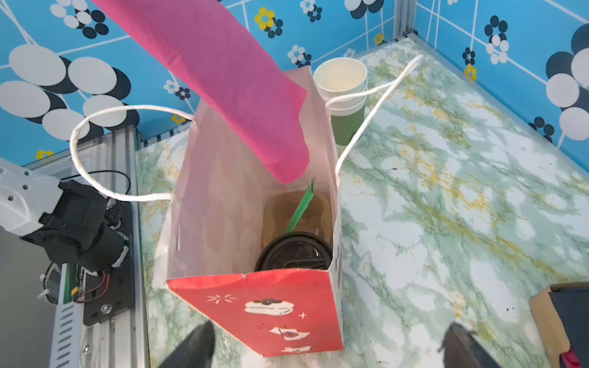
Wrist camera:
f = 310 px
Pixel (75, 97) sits 27 inches from the camera.
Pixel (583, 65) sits 17 inches from the camera.
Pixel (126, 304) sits 20 inches from the camera.
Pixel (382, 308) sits 17 inches from the camera.
